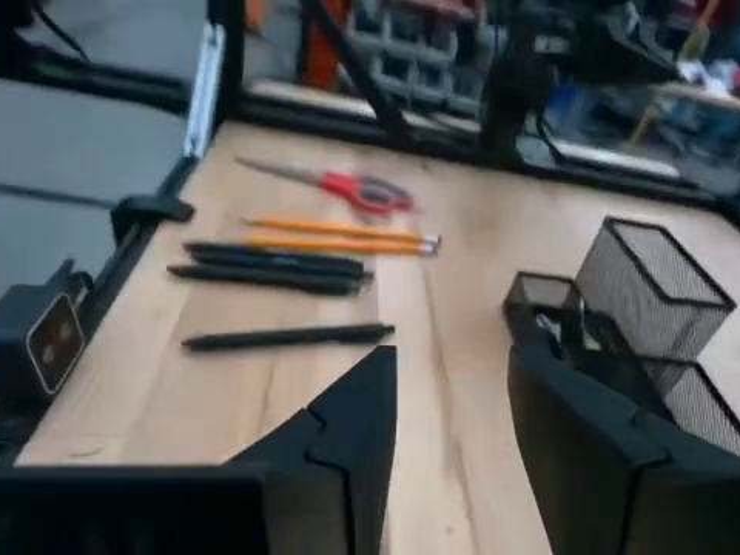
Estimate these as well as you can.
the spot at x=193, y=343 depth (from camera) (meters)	0.32
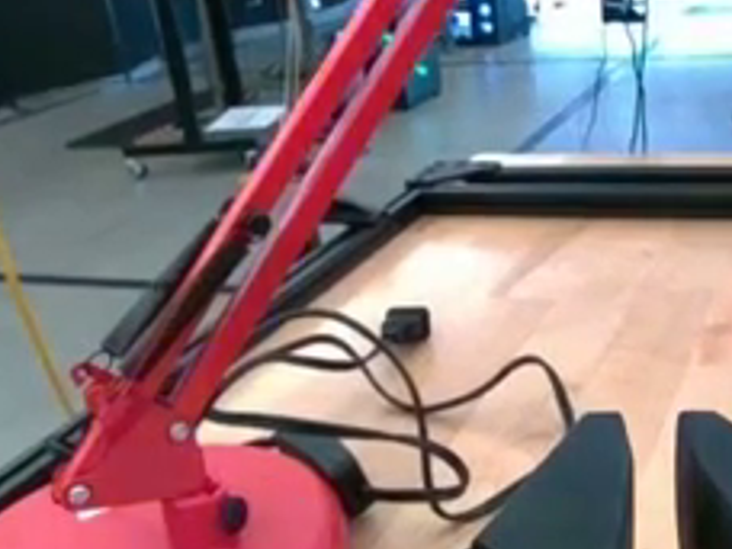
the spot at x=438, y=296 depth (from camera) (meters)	0.65
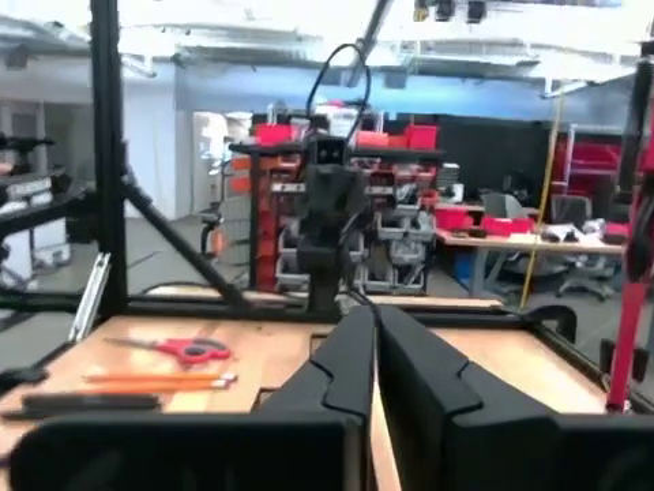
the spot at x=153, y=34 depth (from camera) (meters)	4.42
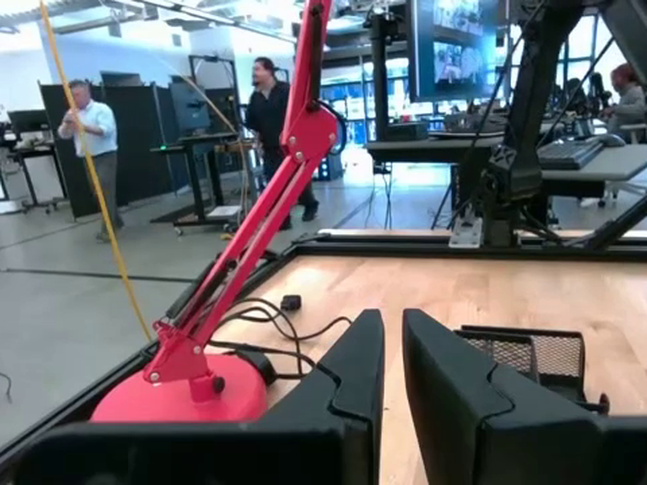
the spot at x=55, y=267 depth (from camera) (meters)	3.81
